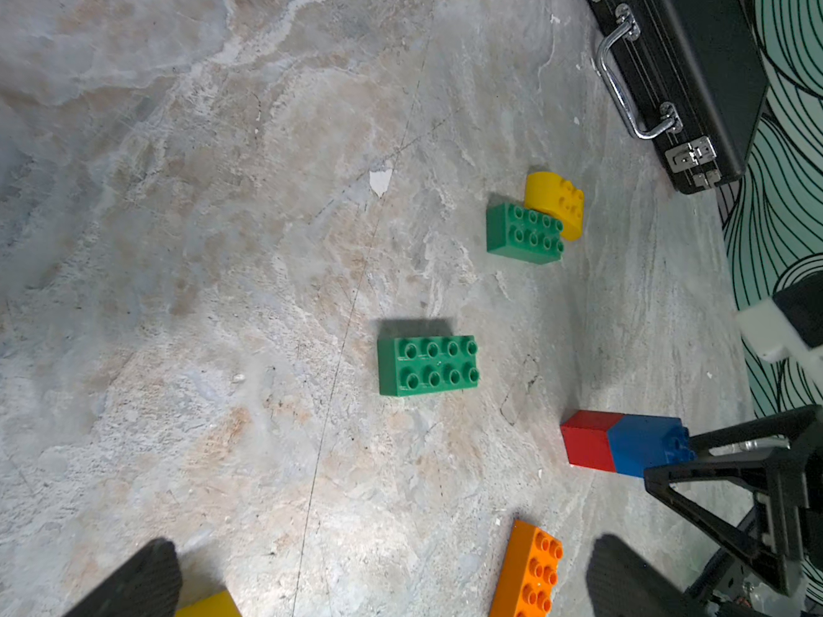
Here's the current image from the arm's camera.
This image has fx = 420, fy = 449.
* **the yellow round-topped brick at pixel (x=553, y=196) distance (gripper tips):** 315 mm
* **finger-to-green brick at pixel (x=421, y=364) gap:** 158 mm
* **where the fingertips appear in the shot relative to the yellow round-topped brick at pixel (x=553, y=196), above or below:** below
